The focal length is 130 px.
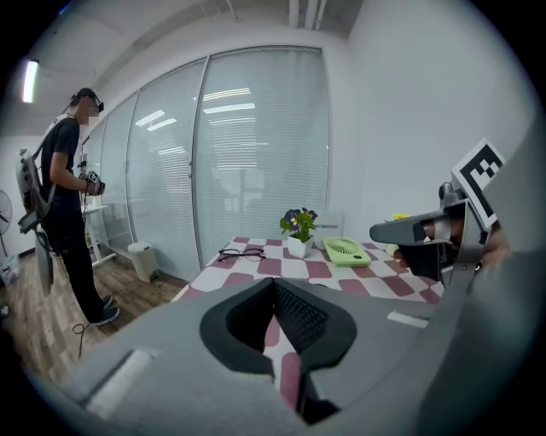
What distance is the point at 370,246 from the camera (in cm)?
46.5

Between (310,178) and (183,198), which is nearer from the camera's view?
(310,178)

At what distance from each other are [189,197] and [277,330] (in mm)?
1134

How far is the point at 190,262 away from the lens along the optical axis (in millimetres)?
1134

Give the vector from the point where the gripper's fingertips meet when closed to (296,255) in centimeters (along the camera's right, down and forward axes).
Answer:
(6.6, 6.8, 28.6)

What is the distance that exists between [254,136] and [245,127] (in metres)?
0.110

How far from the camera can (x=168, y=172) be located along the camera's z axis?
0.948m

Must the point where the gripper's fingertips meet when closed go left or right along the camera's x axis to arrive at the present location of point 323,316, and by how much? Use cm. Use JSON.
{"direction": "right", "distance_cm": 1.9}

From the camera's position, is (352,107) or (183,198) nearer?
(352,107)

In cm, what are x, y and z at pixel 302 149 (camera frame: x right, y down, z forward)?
(20.9, -48.2, 84.6)

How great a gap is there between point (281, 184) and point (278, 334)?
2.833 ft

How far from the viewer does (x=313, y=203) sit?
92.2 centimetres

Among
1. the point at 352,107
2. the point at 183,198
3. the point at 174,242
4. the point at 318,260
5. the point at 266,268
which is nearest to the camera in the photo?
the point at 266,268

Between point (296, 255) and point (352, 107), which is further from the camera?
point (352, 107)

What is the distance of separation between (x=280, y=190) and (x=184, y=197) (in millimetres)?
821

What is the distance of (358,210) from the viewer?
0.872 metres

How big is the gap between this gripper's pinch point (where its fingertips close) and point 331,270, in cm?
28.3

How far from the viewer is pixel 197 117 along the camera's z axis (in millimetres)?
835

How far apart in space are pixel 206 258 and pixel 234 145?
1026 mm

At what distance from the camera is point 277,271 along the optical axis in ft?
1.066

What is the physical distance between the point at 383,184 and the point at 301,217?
641 mm

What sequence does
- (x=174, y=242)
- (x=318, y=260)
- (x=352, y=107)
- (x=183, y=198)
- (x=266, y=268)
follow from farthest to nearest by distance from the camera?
(x=174, y=242), (x=183, y=198), (x=352, y=107), (x=318, y=260), (x=266, y=268)

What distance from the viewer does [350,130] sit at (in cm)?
76.0

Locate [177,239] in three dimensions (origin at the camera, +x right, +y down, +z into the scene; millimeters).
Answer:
(-932, 225, 1088)

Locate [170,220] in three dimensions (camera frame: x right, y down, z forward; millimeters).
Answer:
(-989, 32, 1050)

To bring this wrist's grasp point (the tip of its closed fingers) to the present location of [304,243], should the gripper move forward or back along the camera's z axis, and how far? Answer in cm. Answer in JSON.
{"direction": "forward", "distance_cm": 25.6}

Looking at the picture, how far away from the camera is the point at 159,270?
1.212 m
